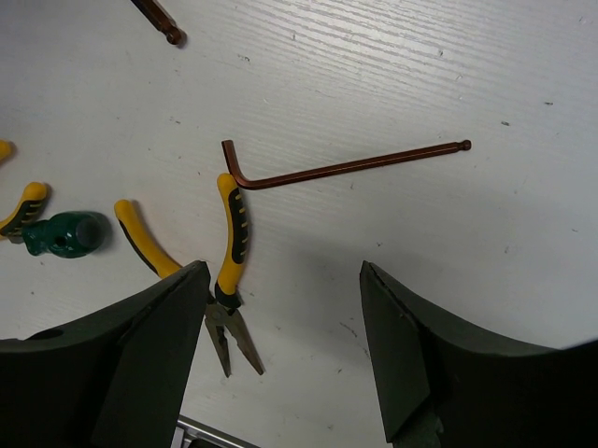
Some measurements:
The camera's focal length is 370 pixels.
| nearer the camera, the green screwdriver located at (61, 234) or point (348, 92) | point (348, 92) |
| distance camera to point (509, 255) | 22 cm |
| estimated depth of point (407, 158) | 21 cm |
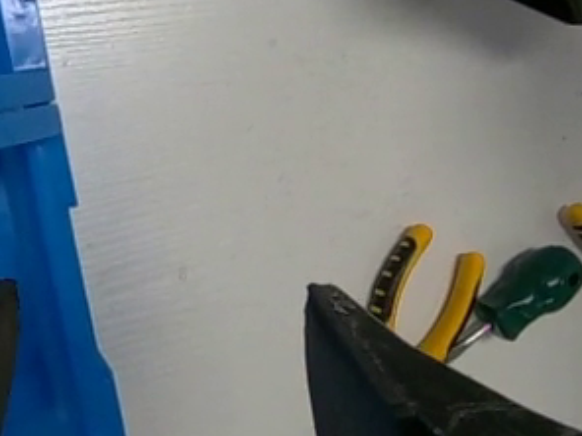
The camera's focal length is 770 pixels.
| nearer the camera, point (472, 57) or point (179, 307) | point (179, 307) |
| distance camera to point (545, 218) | 47 cm |
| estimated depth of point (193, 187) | 37 cm |
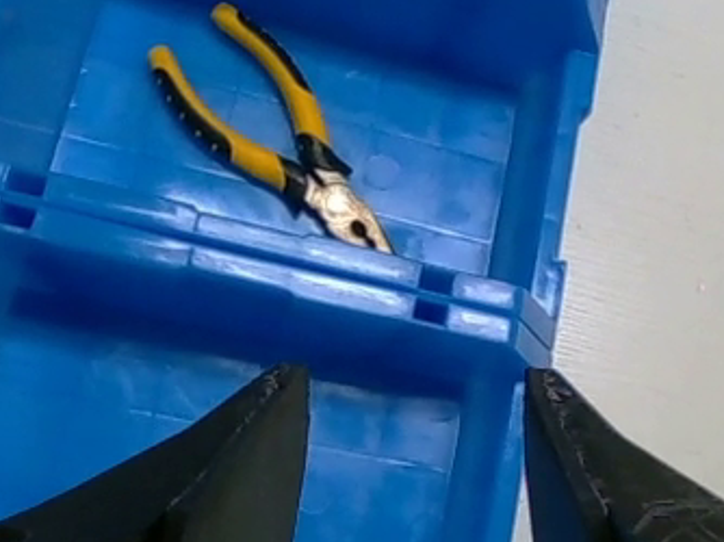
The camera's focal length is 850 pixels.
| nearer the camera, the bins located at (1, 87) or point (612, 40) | the bins located at (1, 87) |
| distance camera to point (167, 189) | 39 cm |
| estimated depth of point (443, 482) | 39 cm |
